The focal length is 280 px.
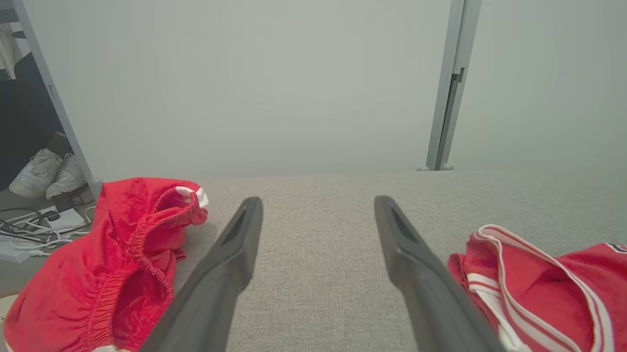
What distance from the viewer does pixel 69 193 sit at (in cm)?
121.6

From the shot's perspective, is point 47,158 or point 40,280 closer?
point 40,280

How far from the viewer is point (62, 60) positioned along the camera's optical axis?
2.220 ft

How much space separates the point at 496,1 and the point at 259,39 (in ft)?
1.77

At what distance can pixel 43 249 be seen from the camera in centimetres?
92.0

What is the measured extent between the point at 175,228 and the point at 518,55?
2.664 feet

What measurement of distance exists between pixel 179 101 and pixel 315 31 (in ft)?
1.23

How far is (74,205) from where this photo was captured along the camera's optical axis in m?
1.15

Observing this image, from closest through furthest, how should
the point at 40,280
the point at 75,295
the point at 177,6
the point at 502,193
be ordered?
the point at 75,295 → the point at 40,280 → the point at 502,193 → the point at 177,6

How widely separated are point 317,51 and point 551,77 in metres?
0.59

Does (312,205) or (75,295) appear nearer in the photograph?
(75,295)

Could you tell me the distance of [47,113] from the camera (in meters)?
1.24

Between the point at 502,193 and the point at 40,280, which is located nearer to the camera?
the point at 40,280

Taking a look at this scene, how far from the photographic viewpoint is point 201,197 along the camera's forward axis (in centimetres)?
33.0

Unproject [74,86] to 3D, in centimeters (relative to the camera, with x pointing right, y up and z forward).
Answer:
(-59.1, 22.3, 70.5)

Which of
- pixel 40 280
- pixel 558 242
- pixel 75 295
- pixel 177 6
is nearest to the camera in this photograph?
pixel 75 295

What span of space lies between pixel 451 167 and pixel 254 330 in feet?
2.42

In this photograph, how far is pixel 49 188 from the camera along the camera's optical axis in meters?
1.16

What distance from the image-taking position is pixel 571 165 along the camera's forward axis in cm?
78.5

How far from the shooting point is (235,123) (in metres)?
0.74

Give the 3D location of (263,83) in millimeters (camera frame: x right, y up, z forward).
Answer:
(-121, 224, 698)

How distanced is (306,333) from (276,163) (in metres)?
0.60

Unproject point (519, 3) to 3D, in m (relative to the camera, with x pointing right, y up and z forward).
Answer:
(0.464, 0.390, 0.609)
